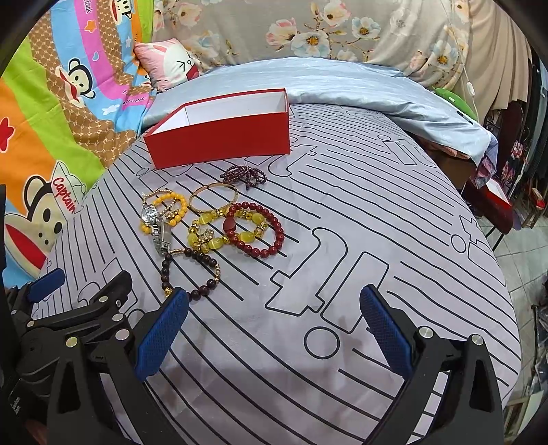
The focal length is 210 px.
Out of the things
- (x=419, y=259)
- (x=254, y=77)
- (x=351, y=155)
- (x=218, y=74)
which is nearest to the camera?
(x=419, y=259)

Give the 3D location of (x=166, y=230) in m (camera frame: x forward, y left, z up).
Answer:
(0.206, 0.116, 0.000)

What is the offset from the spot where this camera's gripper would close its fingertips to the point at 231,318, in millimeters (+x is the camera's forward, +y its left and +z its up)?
(21, 34, -31)

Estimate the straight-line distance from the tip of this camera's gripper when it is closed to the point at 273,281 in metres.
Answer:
0.040

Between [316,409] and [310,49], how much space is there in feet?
4.604

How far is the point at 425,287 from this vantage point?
0.149 m

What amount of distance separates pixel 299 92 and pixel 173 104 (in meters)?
0.372

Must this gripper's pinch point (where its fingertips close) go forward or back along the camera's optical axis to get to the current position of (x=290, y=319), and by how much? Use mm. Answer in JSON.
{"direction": "forward", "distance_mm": 19}

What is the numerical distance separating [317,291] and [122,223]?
25.8cm

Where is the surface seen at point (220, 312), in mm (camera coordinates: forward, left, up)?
(154, 43, -64)

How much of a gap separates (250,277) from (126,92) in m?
0.824

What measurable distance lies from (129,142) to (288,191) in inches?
19.94

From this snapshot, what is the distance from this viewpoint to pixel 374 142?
1.021ft

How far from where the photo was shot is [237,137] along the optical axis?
27.3 centimetres

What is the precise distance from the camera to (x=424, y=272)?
158 mm

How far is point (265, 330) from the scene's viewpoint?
0.143 m

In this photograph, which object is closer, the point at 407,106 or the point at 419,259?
the point at 419,259

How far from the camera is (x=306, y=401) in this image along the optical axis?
106 mm

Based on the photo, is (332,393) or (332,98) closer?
(332,393)

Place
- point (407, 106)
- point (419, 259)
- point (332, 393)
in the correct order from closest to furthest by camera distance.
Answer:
1. point (332, 393)
2. point (419, 259)
3. point (407, 106)

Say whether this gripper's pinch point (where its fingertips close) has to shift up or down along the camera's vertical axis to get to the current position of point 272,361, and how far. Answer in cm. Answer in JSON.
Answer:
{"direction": "down", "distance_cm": 5.5}

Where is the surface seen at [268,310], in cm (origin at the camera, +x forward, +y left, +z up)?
(15.3, 0.5, -6.1)

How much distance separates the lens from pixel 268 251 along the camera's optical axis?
185 mm

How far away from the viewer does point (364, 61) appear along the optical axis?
0.872 meters

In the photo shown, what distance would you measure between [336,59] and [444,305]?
133.5 cm

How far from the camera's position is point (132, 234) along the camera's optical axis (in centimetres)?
21.8

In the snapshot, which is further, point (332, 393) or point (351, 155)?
point (351, 155)
